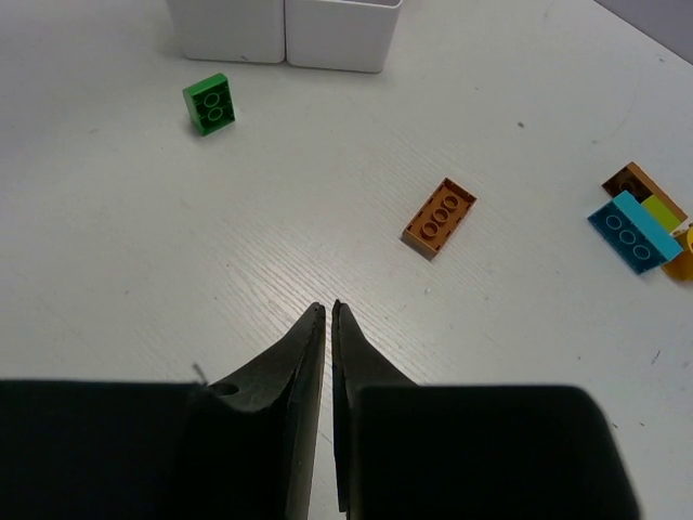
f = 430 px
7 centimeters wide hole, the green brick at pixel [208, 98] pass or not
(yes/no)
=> yes
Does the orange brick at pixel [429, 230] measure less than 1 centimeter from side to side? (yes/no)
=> no
